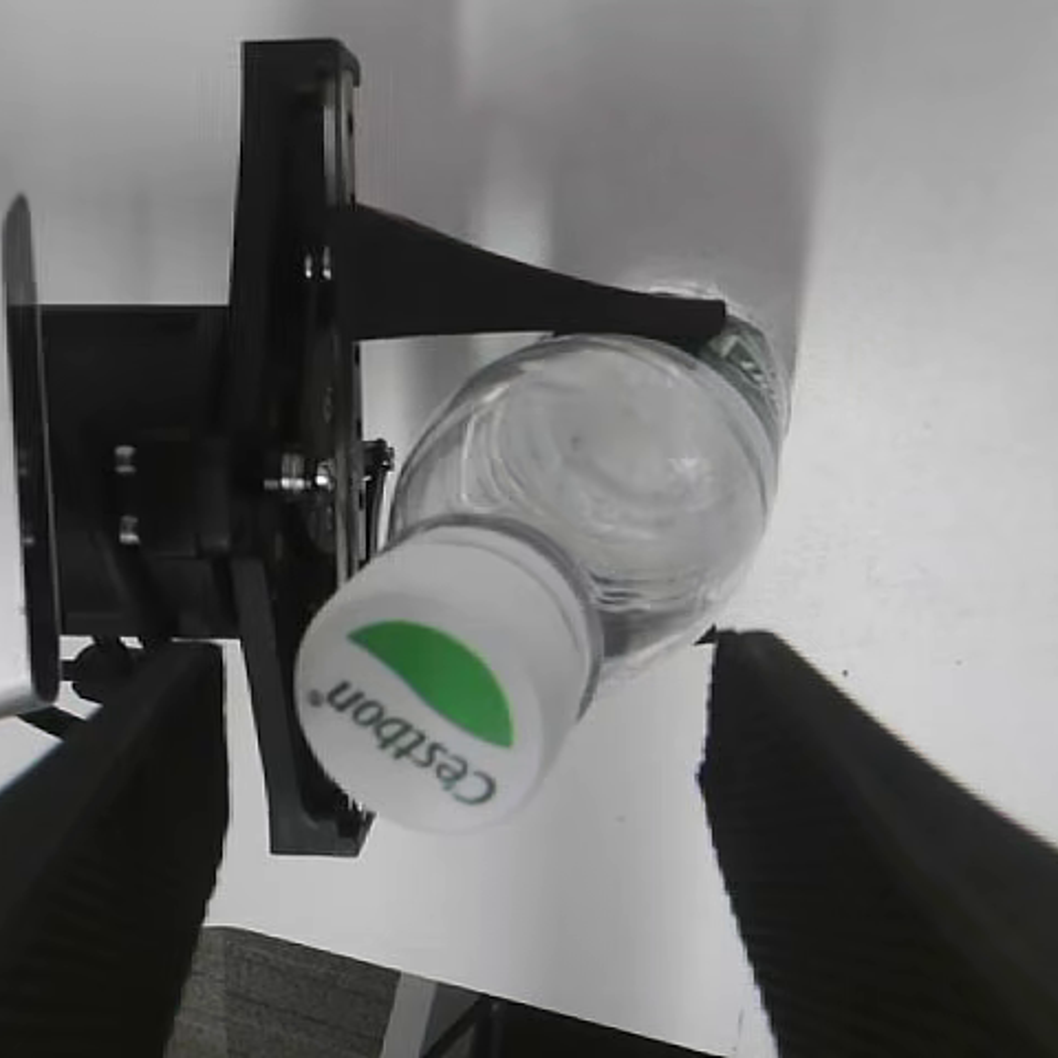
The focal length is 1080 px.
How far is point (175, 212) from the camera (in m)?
0.322
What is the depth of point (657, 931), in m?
0.343
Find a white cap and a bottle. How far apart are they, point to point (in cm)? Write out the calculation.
White cap: pixel (446, 666), depth ≈ 11.7 cm
Bottle: pixel (585, 497), depth ≈ 16.2 cm
Difference in the image plane ≈ 2.7 cm
Depth difference = 16.2 - 11.7 = 4.5 cm
Total distance = √(difference in the image plane² + depth difference²) = √(2.7² + 4.5²) = 5.2 cm
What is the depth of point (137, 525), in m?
0.185
